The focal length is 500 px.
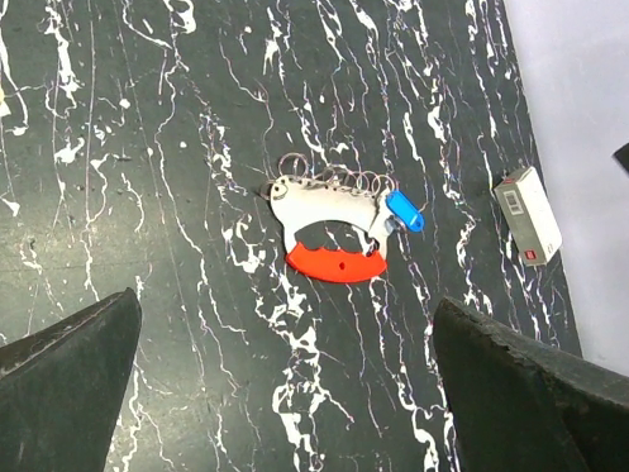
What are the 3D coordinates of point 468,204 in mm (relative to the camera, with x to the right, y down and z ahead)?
(182, -37, 598)

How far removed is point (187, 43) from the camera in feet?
1.234

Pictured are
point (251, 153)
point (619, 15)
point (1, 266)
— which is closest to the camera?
point (1, 266)

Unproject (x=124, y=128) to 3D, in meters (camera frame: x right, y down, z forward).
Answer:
(-0.130, -0.074, 0.335)

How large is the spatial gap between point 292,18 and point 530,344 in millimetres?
418

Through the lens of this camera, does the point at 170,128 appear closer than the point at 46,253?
No

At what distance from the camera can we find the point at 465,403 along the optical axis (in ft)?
0.402

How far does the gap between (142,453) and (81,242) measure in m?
0.142

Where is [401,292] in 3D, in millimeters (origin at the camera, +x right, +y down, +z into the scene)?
(86, 57, 498)

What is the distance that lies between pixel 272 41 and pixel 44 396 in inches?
15.62

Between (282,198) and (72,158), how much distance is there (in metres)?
0.168

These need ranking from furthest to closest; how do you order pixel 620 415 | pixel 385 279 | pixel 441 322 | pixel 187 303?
pixel 385 279 > pixel 187 303 > pixel 441 322 > pixel 620 415

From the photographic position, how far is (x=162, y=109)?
0.355 meters

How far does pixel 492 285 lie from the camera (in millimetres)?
610

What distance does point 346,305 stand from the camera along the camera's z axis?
17.60 inches

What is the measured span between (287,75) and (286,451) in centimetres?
31.5

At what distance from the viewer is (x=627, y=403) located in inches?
2.76

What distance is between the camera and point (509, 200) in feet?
2.075

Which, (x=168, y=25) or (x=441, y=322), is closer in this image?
(x=441, y=322)

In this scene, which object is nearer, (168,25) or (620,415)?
(620,415)

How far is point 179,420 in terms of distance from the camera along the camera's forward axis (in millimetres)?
331

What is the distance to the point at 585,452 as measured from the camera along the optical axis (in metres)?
0.074

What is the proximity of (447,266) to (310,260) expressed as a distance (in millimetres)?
200
